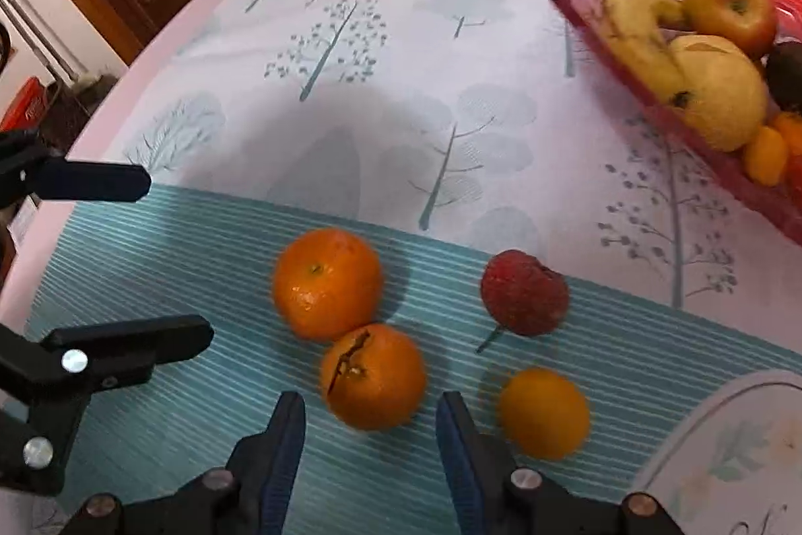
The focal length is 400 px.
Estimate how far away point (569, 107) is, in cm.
19.0
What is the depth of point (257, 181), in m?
0.217
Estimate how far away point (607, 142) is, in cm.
17.9
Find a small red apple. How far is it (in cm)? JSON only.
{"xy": [527, 296], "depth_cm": 13.6}
